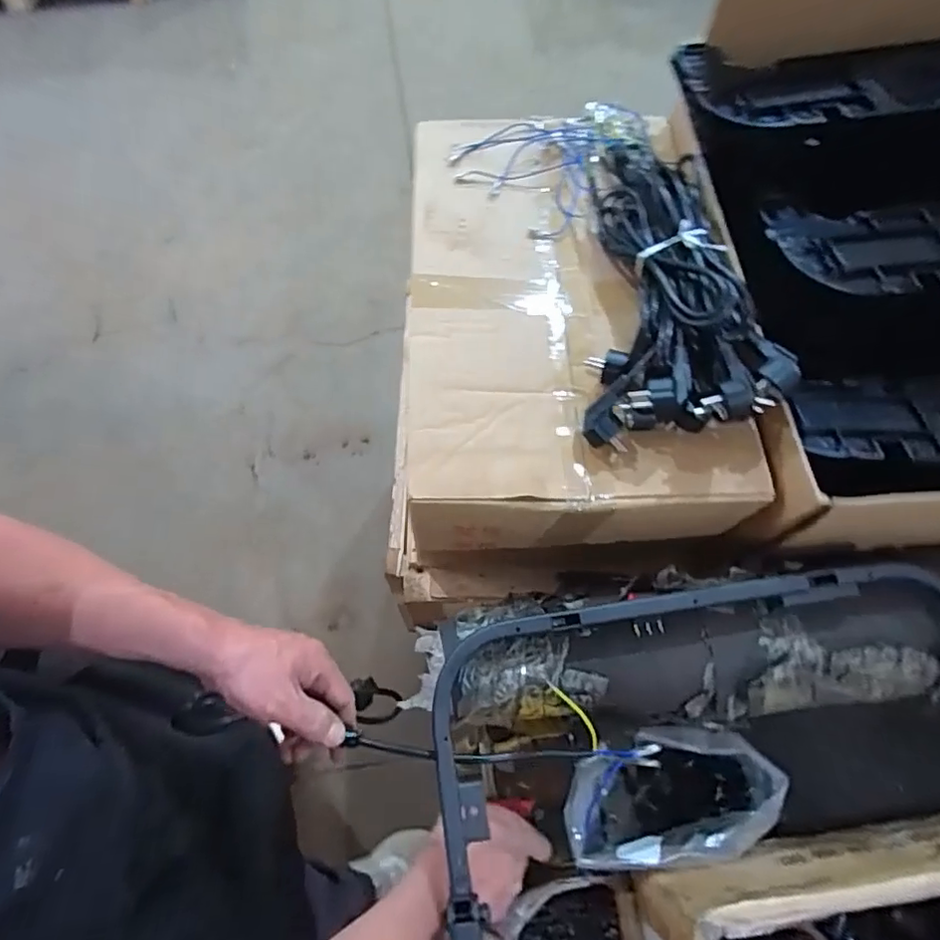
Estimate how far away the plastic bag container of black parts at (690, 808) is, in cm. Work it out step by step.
Edge pixels: (562, 812), (789, 786)
Actual size ≈ 23.5 cm
Size in the image = √((789 - 562)² + (812 - 786)²) = 228 px
Focal length ≈ 570 px
Depth = focal length · actual size / size in the image = 570 · 23.5 / 228 = 58.8 cm
